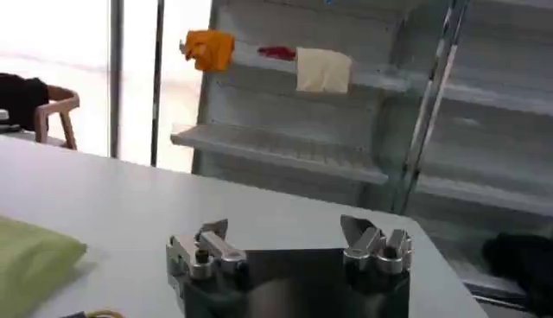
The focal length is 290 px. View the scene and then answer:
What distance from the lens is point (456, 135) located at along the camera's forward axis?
136.4cm

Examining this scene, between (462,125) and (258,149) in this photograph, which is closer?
(258,149)

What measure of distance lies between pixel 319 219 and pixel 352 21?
1173 millimetres

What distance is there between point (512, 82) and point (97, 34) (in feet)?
7.640

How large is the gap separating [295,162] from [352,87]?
539mm

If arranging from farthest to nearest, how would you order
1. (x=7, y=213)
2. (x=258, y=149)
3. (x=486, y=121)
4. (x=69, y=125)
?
1. (x=69, y=125)
2. (x=486, y=121)
3. (x=258, y=149)
4. (x=7, y=213)

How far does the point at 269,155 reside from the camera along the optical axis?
1150 mm

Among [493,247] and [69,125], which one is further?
[69,125]

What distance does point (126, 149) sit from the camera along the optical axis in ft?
6.317

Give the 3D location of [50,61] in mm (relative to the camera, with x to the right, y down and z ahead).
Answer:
(-1520, -681, 1876)

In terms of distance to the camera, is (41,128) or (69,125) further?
(69,125)

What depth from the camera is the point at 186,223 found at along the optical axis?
43.8 cm

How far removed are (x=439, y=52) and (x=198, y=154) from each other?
1197 mm

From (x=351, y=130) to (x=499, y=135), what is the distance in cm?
70.4

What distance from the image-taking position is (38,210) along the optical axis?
40.7cm

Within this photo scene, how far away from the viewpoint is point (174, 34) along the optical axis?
1666 mm

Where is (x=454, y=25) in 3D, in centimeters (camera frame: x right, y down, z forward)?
(54.0, -43.0, 87.7)

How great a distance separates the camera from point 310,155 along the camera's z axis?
123.3cm

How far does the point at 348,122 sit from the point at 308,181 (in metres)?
0.368

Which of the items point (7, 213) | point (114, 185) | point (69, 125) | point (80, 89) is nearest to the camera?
point (7, 213)

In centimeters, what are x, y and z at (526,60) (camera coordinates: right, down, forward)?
(113.5, -47.6, 130.2)

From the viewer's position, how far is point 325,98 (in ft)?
4.712

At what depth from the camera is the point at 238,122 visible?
5.001 feet
